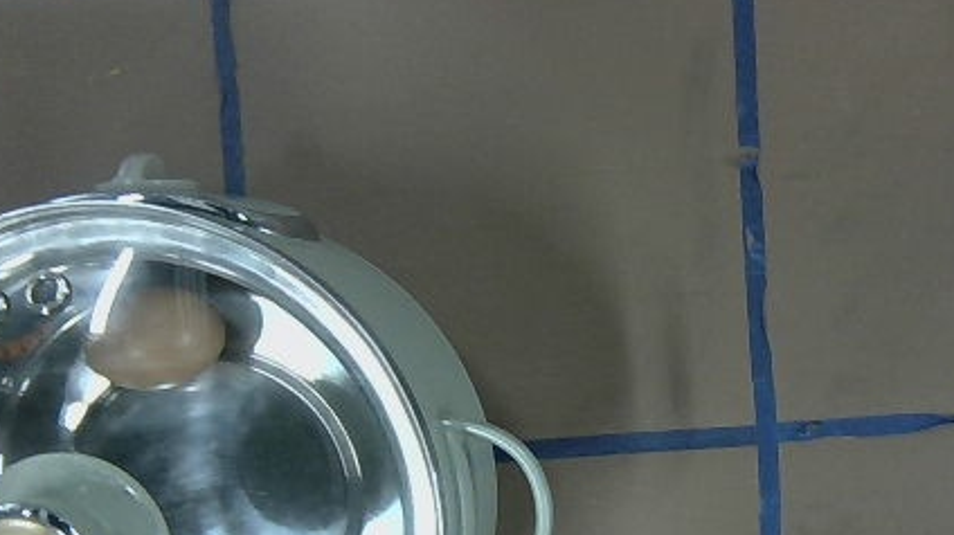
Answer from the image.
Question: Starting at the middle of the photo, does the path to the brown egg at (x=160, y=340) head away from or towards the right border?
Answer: away from

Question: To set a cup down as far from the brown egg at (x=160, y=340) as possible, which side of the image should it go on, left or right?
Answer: right

